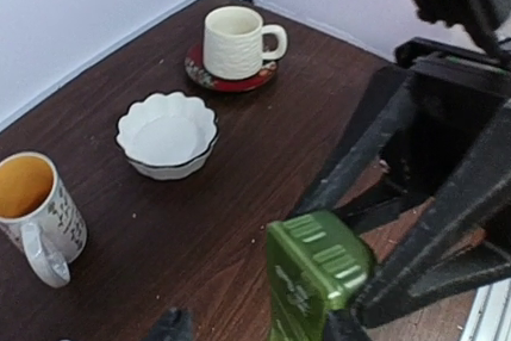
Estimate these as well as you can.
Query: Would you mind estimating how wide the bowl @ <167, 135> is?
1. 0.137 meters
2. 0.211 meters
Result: 1
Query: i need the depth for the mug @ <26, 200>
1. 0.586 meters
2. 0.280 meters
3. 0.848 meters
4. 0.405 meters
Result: 4
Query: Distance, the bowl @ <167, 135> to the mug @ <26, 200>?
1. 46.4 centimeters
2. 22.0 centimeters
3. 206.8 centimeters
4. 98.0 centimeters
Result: 2
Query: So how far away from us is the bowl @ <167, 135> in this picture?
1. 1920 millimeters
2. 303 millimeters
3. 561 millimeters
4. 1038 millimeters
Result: 3
